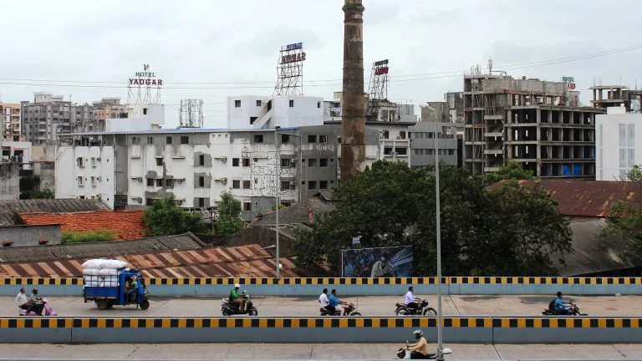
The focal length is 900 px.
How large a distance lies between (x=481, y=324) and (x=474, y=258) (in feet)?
45.4

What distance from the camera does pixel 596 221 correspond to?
54.4 meters

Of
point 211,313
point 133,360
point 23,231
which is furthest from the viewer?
point 23,231

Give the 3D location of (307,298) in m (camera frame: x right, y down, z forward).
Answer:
(-0.55, 4.76, 36.12)

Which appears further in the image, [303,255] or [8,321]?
[303,255]

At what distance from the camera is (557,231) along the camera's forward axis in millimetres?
43656

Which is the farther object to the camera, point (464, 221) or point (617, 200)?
point (617, 200)

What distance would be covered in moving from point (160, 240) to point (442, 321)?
89.8 feet

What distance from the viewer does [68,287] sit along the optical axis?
3575 cm

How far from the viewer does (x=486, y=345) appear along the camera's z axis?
29.0 metres

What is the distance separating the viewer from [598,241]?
5003 centimetres

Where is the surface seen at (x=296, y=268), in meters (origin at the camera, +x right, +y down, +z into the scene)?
(-1.26, 4.50, 45.88)

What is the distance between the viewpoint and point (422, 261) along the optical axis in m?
42.4

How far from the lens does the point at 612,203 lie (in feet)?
184

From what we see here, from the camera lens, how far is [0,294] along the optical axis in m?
35.6

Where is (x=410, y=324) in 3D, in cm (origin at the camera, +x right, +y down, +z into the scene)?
(290, 466, 2902)

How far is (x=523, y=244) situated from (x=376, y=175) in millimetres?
9283

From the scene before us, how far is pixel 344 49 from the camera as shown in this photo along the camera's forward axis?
6775cm

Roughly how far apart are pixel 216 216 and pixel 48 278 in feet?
142

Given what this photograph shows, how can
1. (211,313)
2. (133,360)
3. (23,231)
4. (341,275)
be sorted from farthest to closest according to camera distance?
(23,231) → (341,275) → (211,313) → (133,360)

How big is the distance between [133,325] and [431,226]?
18147mm

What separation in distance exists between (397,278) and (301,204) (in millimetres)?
29179

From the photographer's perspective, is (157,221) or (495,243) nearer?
(495,243)
